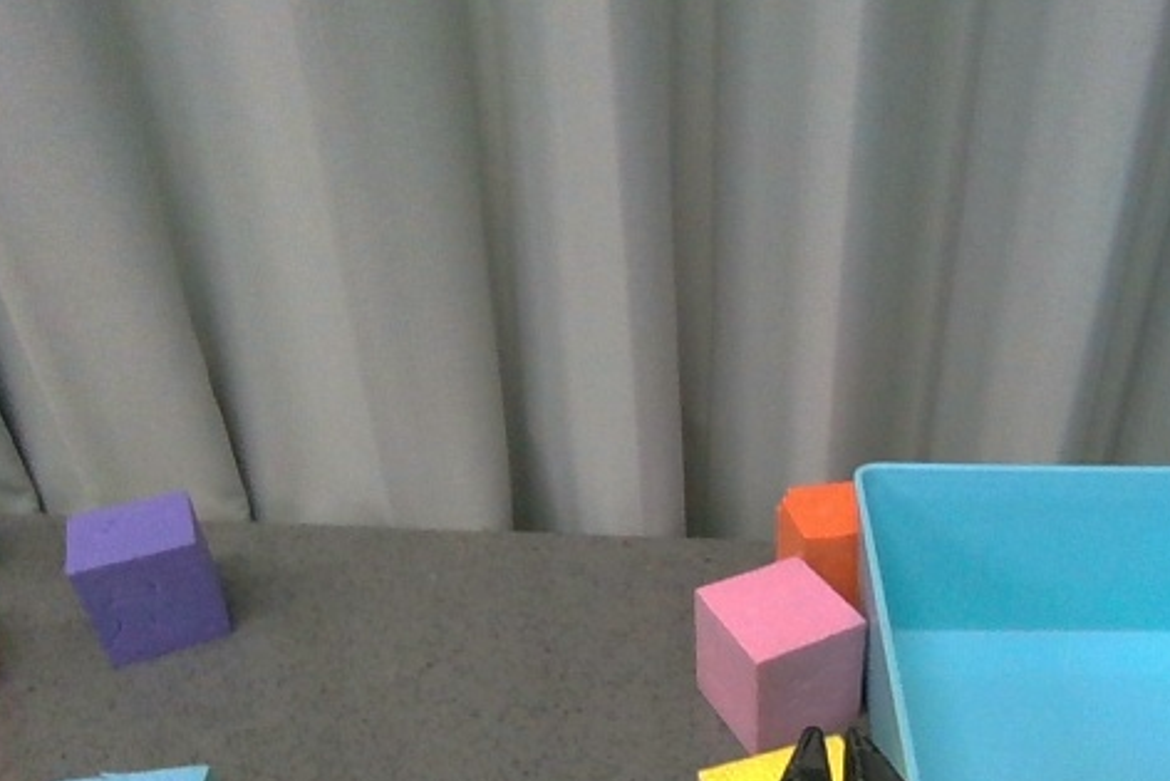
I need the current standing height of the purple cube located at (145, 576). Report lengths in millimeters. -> 66
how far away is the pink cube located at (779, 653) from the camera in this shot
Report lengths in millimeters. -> 432
